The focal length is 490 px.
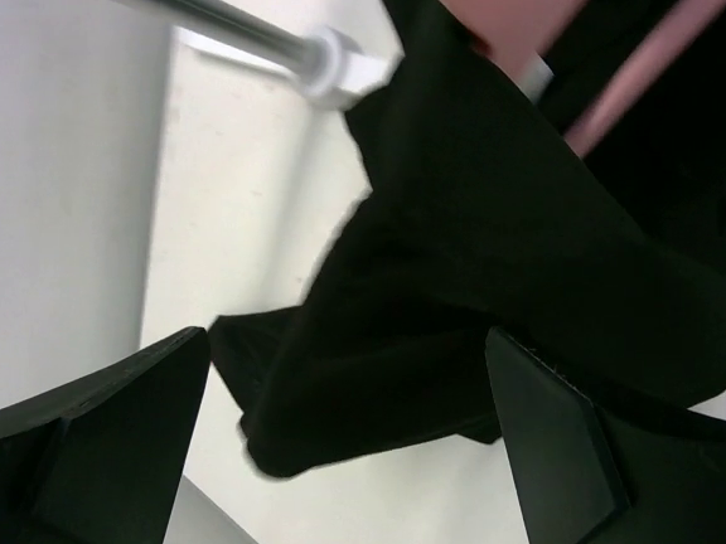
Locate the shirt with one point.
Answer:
[488,227]

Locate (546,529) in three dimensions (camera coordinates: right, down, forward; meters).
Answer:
(0.039, 0.055, 0.102)

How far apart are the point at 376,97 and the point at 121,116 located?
35.6cm

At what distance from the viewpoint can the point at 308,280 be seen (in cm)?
44.8

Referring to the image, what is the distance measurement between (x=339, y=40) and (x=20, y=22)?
319mm

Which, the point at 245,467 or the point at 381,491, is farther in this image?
the point at 245,467

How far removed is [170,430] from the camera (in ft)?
0.394

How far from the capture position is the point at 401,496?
410 mm

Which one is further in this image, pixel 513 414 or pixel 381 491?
pixel 381 491

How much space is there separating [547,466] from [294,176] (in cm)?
38.3

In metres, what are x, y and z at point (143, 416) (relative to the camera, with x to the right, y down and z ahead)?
(-0.048, 0.031, 0.106)

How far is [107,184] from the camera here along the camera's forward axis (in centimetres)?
57.9

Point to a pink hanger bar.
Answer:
(664, 51)

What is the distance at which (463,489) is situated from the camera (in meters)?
0.375

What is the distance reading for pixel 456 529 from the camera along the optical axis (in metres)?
0.382

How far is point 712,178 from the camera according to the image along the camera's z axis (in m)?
0.230

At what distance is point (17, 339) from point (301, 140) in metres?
0.409

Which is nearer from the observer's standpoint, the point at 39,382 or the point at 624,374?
the point at 624,374

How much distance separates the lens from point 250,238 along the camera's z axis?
19.24 inches
